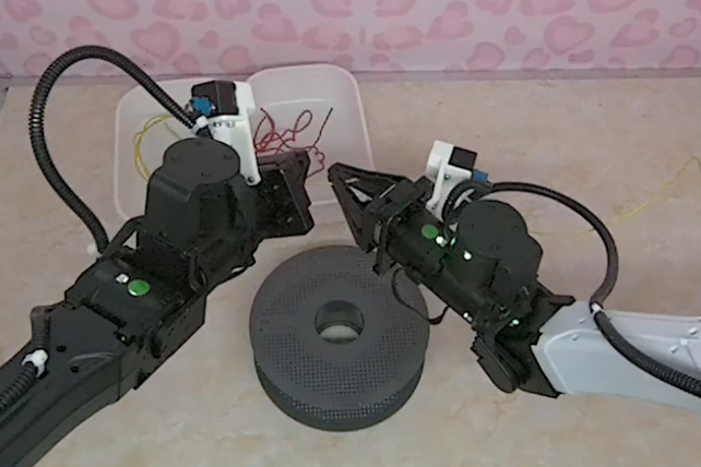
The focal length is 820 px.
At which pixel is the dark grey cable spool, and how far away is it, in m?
(353, 372), 0.863 m
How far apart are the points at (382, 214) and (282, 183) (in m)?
0.104
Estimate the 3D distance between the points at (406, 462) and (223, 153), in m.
0.454
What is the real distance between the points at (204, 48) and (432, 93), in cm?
34.7
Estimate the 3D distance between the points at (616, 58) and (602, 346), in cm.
74.5
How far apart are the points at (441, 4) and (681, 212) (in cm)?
43.0
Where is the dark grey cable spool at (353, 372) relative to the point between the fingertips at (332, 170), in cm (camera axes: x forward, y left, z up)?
4.1, -2.2, -21.4
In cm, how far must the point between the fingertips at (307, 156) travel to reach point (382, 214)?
10.3
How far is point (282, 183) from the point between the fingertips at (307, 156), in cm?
10.9
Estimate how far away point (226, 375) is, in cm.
93.4
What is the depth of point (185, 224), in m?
0.572
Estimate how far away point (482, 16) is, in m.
1.186
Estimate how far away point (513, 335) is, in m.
0.684
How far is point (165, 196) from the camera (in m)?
0.574
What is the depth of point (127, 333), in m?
0.546
